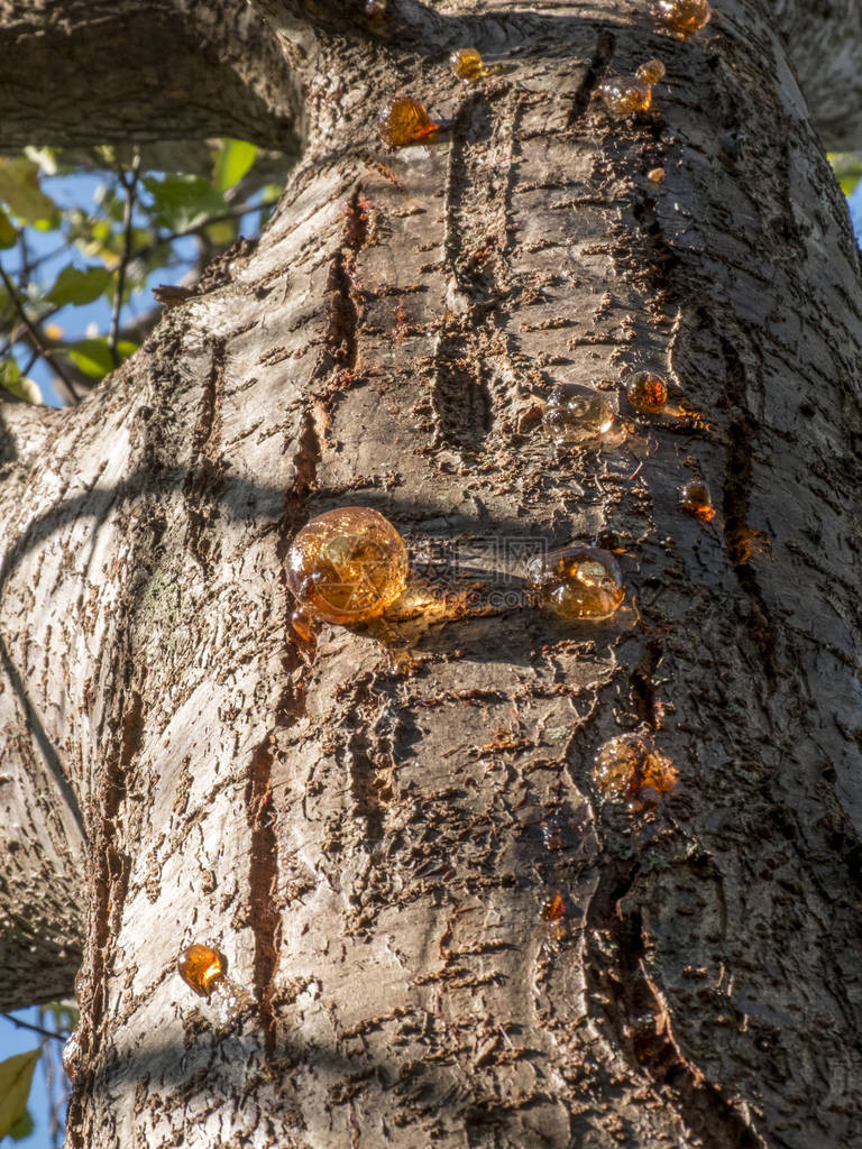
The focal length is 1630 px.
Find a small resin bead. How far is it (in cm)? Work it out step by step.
Position in the image: (346, 567)
Endpoints: (293, 619), (393, 526)
Size in the image = √((393 - 293)² + (619 - 526)²) = 137 px
Actual size ≈ 2.5 cm
Depth = focal length × actual size / size in the image = 1630 × 2.5 / 137 = 29.7 cm
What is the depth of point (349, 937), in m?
0.27
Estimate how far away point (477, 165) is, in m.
0.36
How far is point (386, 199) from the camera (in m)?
0.37
